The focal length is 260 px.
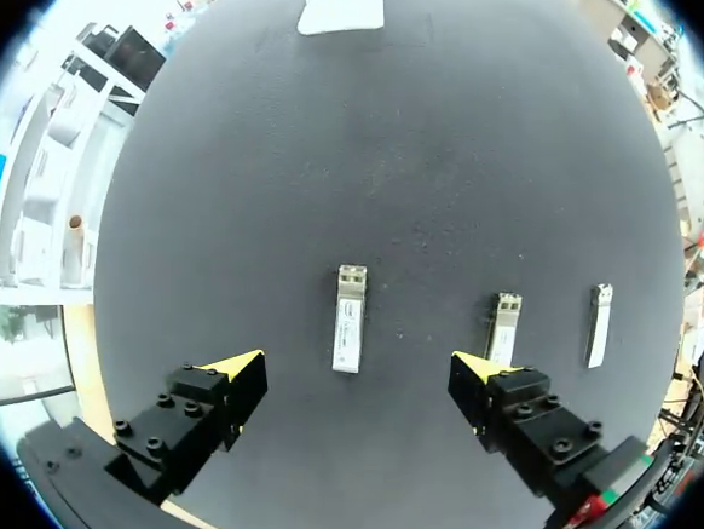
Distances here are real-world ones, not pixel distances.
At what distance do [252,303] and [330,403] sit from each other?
77 millimetres

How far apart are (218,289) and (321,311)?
72 mm

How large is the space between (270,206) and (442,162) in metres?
0.108

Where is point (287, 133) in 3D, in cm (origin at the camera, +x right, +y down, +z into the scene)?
(-4.5, -8.9, 15.4)

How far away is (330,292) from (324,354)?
3.5 centimetres

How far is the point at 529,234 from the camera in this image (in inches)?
4.98

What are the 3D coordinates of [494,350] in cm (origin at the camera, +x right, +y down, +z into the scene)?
(7.8, 4.7, 11.8)

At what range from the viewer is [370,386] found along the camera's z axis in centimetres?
13.2

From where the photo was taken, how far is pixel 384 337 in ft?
0.439

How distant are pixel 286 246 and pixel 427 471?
173 mm

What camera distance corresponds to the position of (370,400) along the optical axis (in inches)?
5.16

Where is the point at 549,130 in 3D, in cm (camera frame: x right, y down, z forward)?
(14.8, -10.1, 12.8)

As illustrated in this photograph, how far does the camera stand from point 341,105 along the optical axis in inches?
5.92

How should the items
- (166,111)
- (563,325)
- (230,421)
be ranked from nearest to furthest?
(230,421), (563,325), (166,111)

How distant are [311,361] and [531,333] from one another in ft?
0.435

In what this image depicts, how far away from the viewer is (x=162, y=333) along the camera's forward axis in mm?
156

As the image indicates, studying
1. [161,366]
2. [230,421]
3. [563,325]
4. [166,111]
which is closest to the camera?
[230,421]

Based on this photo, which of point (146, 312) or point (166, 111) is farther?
point (166, 111)

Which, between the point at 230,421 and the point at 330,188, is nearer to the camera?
the point at 230,421

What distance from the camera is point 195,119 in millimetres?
171

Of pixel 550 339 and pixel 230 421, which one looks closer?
pixel 230 421

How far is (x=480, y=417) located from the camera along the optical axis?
0.217 feet

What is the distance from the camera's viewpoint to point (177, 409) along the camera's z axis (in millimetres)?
53
